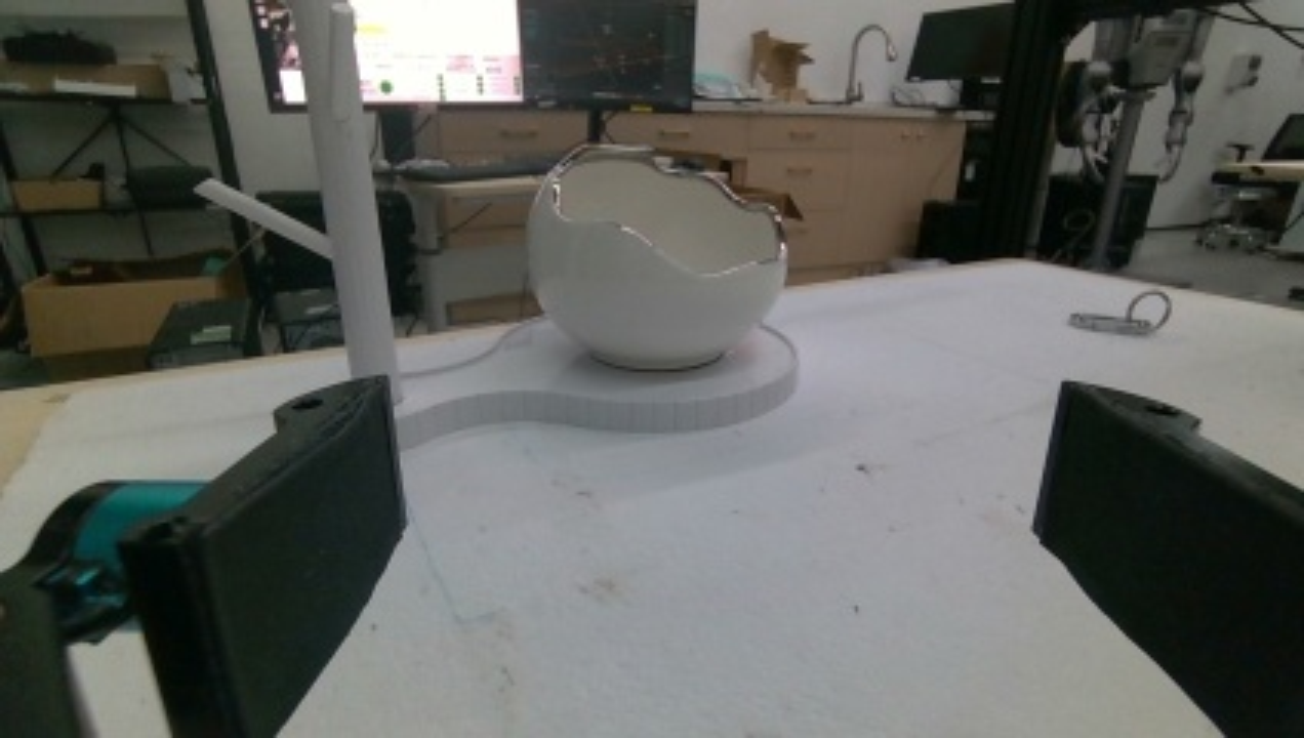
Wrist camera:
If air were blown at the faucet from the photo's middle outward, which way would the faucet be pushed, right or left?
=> Right
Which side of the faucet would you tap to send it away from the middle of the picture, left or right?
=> Left
